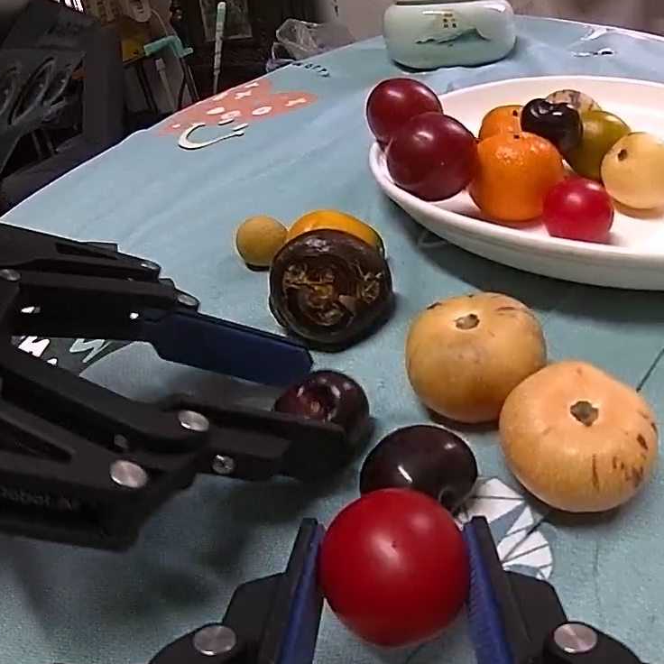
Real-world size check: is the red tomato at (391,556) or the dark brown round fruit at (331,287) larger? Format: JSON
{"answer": "dark brown round fruit"}

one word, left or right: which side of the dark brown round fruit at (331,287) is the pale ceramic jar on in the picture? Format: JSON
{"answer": "right"}

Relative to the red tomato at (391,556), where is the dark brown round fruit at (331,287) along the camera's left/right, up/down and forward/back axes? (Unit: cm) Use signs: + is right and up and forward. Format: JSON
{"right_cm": -2.3, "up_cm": 6.9, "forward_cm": 9.9}

